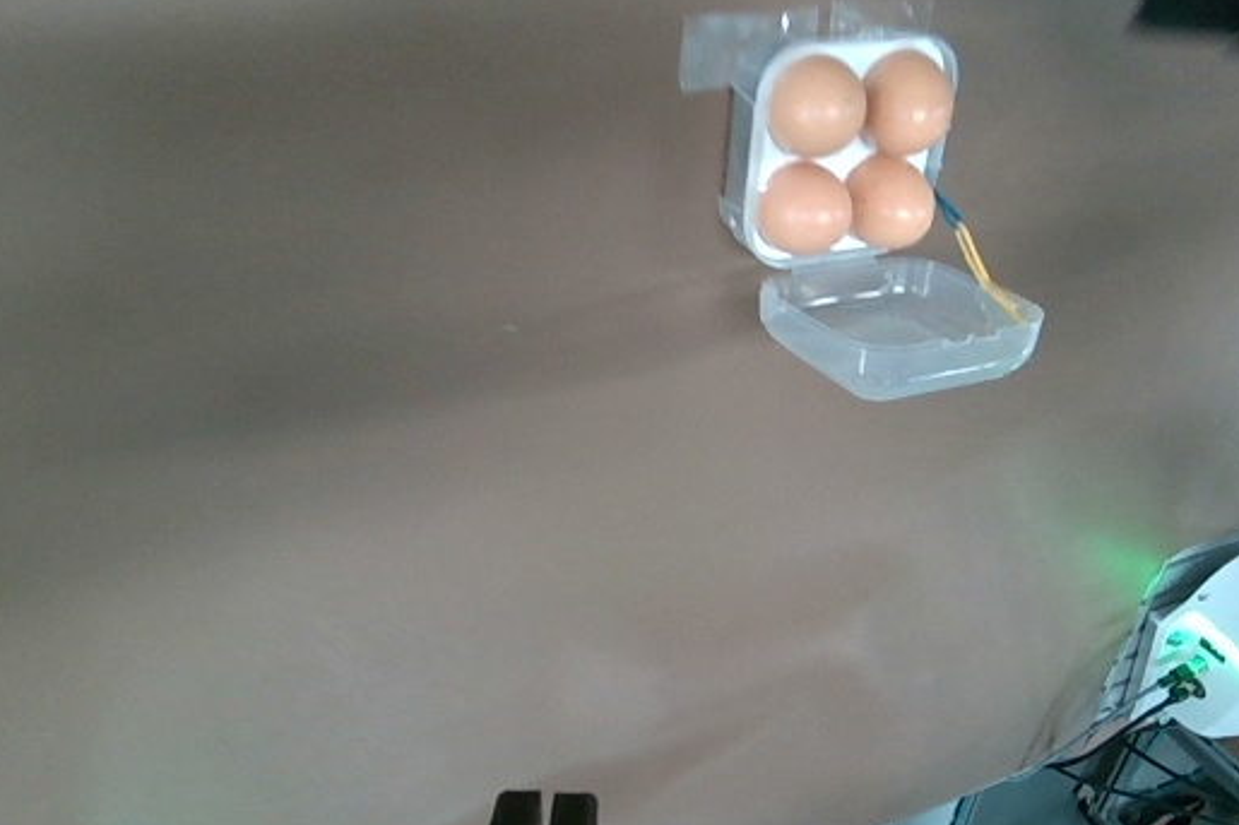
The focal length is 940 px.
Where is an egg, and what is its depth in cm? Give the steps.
Location: (816, 119)
Edge pixels: (771, 105), (864, 105)
Apparent size = 864 - 771 = 93 px
Actual size ≈ 4.3 cm
Distance from the camera = focal length · actual size / apparent size = 940 · 4.3 / 93 = 43.5 cm
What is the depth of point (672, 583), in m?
0.614
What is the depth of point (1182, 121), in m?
0.547
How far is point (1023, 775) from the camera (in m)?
1.051
